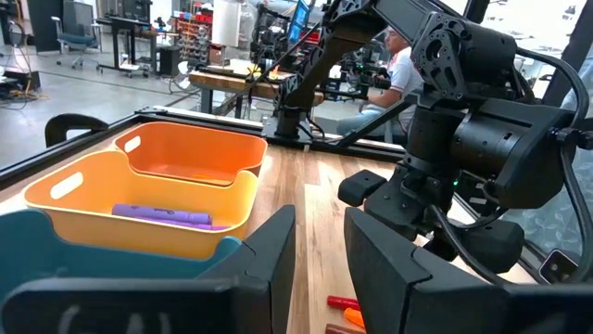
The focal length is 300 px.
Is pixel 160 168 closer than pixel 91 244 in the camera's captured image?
No

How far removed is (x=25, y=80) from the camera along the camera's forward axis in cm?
312.5

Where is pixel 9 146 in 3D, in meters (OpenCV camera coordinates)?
(-2.032, -0.159, 2.084)

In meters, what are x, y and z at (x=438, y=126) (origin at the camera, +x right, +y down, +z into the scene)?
(0.119, -0.036, 0.255)

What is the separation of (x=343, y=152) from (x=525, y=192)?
1.895 ft

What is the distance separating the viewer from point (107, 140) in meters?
0.638

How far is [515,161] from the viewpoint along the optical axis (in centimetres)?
20.4

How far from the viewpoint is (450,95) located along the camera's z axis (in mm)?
241

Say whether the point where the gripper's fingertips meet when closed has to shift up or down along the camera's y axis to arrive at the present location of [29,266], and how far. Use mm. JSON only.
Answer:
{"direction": "down", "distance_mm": 64}

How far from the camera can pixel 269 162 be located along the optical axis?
0.666m

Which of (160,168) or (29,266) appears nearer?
(29,266)

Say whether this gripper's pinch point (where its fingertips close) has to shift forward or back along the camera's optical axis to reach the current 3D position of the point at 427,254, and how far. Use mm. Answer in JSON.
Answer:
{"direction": "back", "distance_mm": 41}

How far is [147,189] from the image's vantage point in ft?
1.315

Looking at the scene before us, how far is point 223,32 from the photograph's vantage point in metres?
1.658

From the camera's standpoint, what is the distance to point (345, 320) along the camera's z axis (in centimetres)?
30.3

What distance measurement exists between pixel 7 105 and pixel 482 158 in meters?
3.913

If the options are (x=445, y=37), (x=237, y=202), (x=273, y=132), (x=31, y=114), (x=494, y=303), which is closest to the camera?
(x=494, y=303)

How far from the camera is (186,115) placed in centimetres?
82.4

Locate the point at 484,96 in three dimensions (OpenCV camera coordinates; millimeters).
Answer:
(154, -60, 247)

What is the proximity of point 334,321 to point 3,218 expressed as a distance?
0.300 m

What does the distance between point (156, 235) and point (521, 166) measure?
0.292 meters

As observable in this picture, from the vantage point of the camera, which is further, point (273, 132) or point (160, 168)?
point (273, 132)

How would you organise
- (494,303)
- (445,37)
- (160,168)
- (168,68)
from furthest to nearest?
(168,68) → (160,168) → (445,37) → (494,303)

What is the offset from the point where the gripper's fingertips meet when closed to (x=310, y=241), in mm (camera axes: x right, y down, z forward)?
(6, 83, 310)

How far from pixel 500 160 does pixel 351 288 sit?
0.214 m

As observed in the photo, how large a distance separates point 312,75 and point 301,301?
1.365 ft

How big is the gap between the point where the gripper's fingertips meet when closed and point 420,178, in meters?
0.194
